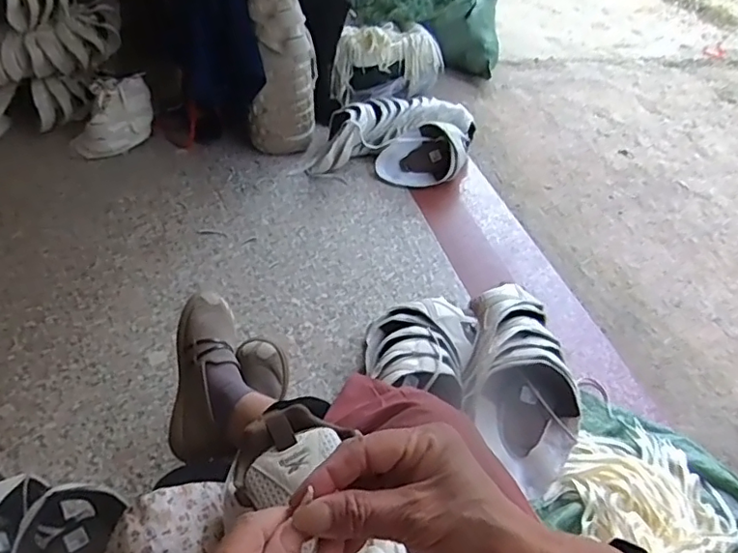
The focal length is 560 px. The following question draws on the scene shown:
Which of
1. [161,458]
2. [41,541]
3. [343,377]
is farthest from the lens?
[343,377]

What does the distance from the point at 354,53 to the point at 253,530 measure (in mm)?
1648

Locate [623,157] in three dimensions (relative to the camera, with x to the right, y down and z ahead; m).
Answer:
(0.817, -0.386, 1.833)

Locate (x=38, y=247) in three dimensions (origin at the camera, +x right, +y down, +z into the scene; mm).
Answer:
(-733, -64, 1226)

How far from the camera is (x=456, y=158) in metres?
1.473

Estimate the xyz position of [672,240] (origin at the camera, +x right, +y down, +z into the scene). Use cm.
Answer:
(80.8, -9.9, 153.0)

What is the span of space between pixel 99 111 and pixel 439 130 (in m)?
0.894

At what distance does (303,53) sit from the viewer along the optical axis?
139.2 centimetres

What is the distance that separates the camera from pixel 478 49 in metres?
2.004

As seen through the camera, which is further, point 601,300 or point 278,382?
point 601,300

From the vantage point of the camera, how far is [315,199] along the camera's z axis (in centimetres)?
140.7

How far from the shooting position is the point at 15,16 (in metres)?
1.395

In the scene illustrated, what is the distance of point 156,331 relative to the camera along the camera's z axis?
1.084 metres

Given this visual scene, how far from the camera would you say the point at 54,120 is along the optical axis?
1.559m

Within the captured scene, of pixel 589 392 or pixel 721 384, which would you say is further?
pixel 721 384

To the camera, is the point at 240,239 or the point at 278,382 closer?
the point at 278,382

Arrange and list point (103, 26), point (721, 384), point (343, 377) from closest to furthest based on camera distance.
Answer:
1. point (343, 377)
2. point (721, 384)
3. point (103, 26)

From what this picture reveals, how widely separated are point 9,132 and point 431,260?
1229 millimetres

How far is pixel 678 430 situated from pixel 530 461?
0.316m

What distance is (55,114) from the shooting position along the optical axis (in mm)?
1561

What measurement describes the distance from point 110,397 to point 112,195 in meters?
0.609

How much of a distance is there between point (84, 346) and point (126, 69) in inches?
49.87

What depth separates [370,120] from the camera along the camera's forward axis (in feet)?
4.896
